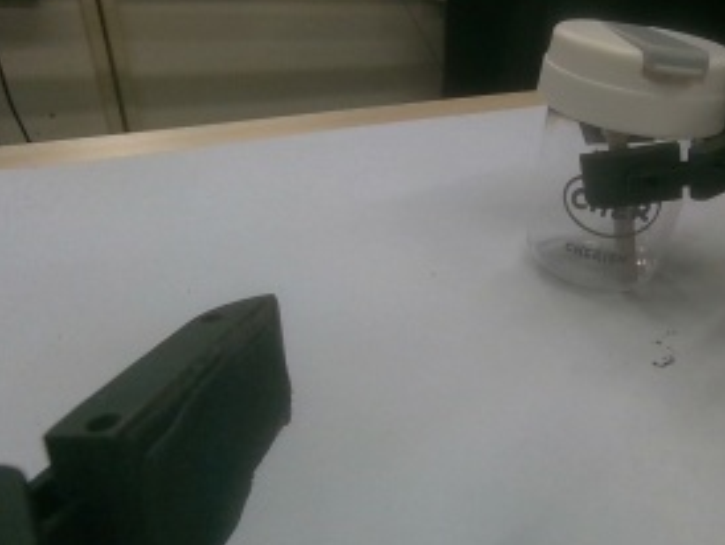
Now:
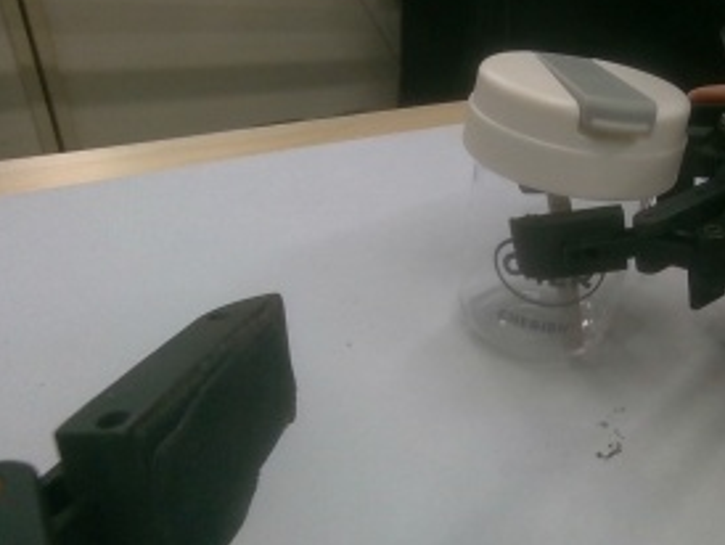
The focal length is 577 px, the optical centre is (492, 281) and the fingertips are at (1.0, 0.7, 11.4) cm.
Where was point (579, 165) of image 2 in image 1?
[642, 106]
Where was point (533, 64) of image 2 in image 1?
[599, 27]
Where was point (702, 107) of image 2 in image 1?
out of view
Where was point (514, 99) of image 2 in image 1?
[586, 50]
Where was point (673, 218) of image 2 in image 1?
[723, 149]
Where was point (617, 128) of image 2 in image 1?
[676, 71]
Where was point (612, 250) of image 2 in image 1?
[670, 178]
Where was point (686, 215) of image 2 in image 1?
out of view
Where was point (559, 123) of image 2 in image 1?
[626, 69]
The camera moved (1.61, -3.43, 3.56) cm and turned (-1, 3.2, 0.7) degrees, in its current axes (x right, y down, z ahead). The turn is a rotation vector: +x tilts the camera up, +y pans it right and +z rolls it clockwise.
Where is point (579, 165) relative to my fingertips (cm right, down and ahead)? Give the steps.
Same point in image 1: (642, 106)
Lens distortion: small
With the camera's turn undone = (642, 106) rotated by (1, -3.2, -0.7) degrees = (607, 96)
Shift in y = 96 - 165 = -69 px
Pixels from centre = 96 - 281 = -185 px
Depth = (focal length * move down - pixels from centre * move ahead) / shift = (577 * (-3.43) - (-185) * 3.56) / (-69) = (-1979.11 - (-658.6)) / (-69) = -1320.51 / (-69) = 19.1 cm
Right of the camera = (x - centre x) * depth / focal length = (579 - 492) * 19.1 / 577 = 2.9 cm
Down from the camera = (y - centre y) * depth / focal length = (165 - 281) * 19.1 / 577 = -3.8 cm
Offset = (right, down, depth) - fingertips = (2.9, -3.8, 19.1) - (1.0, 0.7, 11.4) = (1.9, -4.5, 7.7) cm
Between the fingers? no
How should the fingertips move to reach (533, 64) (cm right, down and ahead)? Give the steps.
Same point in image 1: (599, 27)
Lens distortion: small
With the camera's turn undone = (599, 27) rotated by (1, -3.2, -0.7) degrees = (564, 16)
Shift in y = 16 - 64 = -48 px
Pixels from centre = 16 - 281 = -265 px
Depth = (focal length * move down - pixels from centre * move ahead) / shift = (577 * (-3.43) - (-265) * 3.56) / (-48) = (-1979.11 - (-943.4)) / (-48) = -1035.71 / (-48) = 21.6 cm
Right of the camera = (x - centre x) * depth / focal length = (533 - 492) * 21.6 / 577 = 1.5 cm
Down from the camera = (y - centre y) * depth / focal length = (64 - 281) * 21.6 / 577 = -8.1 cm
Offset = (right, down, depth) - fingertips = (1.5, -8.1, 21.6) - (1.0, 0.7, 11.4) = (0.5, -8.8, 10.2) cm
Between the fingers? no
